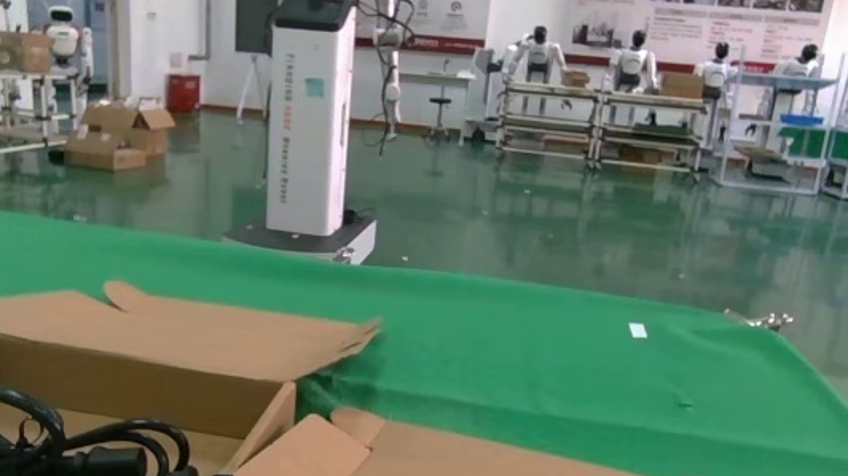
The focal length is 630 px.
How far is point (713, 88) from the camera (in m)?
5.709
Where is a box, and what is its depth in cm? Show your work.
Location: (679, 85)
Edge pixels: (661, 82), (702, 88)
Span in the image = √((702 − 661)² + (88 − 82)²) = 41 px
Actual span ≈ 37.4 cm
Distance from the camera = focal length × actual span / span in the image = 630 × 37.4 / 41 = 574.7 cm
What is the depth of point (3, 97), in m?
4.962
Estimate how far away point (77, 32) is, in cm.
501.7
